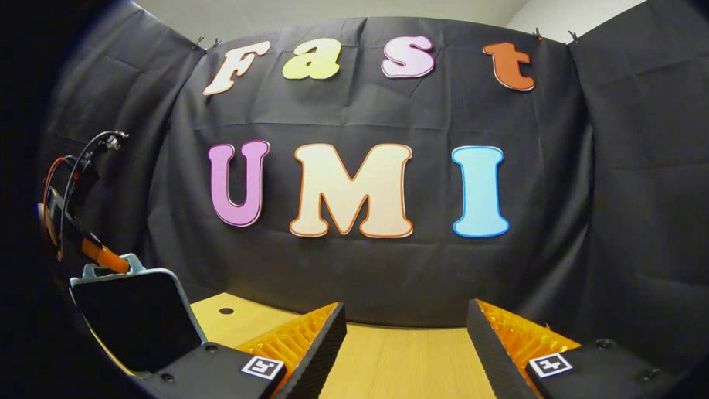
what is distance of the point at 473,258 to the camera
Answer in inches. Close to 25.1 inches.
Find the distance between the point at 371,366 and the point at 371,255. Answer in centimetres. It's about 35.4 centimetres.
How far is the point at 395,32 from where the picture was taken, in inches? Its depth is about 31.4 inches.
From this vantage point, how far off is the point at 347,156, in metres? About 0.734 metres from the camera.
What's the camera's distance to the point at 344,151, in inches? 29.1 inches.
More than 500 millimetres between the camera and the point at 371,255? yes
